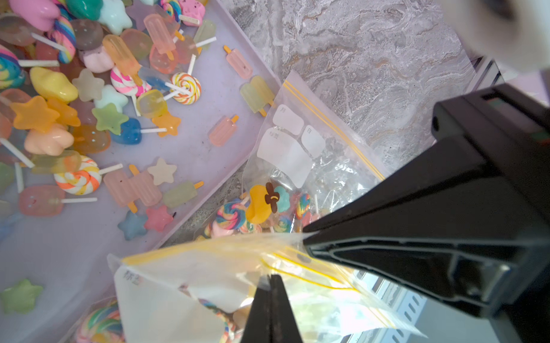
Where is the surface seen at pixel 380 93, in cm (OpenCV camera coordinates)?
(14.5, -10.1, 28.3)

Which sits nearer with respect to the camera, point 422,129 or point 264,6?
point 264,6

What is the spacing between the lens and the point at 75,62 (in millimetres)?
141

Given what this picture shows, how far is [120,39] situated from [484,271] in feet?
0.811

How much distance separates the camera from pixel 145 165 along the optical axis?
16.9cm

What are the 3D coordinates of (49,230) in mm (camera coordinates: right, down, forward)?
(-164, 40, 143)

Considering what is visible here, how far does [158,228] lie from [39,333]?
96 millimetres

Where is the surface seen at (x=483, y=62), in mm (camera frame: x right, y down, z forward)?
(399, -196, 392)

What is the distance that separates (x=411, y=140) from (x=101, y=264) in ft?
1.253

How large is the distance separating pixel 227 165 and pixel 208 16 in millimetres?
136

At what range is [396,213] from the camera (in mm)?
82

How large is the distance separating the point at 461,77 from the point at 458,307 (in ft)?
1.381

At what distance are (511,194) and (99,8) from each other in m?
0.238

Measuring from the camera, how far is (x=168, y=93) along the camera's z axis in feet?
0.576

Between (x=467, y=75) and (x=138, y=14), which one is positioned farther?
(x=467, y=75)

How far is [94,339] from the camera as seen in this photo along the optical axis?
0.115 metres

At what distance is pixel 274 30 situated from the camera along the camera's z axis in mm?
227

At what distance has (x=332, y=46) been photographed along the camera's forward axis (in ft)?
0.840

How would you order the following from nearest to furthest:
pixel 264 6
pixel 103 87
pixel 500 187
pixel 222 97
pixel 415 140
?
pixel 500 187, pixel 103 87, pixel 222 97, pixel 264 6, pixel 415 140

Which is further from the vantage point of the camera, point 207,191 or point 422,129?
point 422,129

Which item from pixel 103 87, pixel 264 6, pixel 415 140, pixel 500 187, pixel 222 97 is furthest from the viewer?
pixel 415 140

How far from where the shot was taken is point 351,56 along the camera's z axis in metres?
0.267

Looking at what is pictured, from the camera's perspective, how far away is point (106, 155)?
0.522 feet
